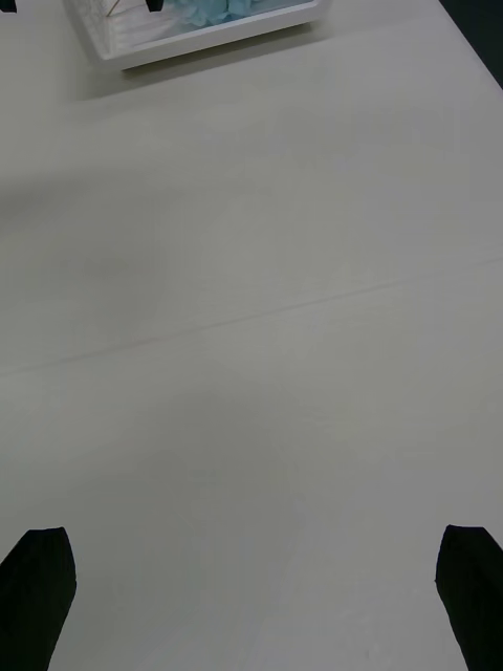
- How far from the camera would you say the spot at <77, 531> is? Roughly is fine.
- 37 centimetres
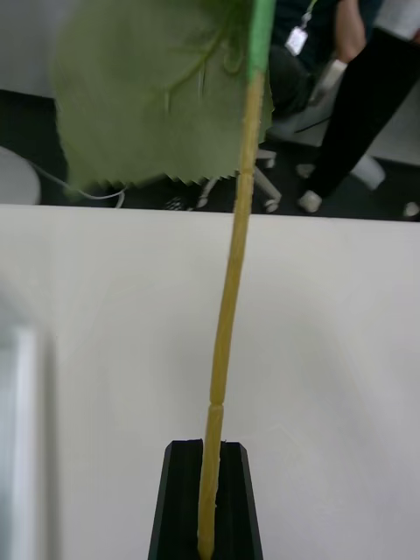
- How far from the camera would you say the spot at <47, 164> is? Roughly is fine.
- 151 centimetres
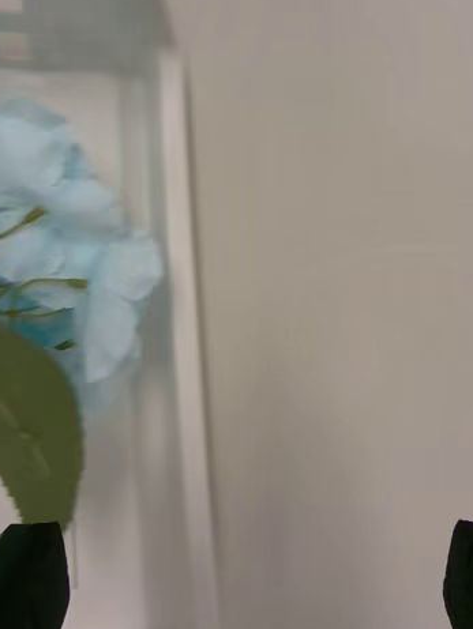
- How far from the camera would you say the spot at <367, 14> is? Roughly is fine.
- 37 centimetres
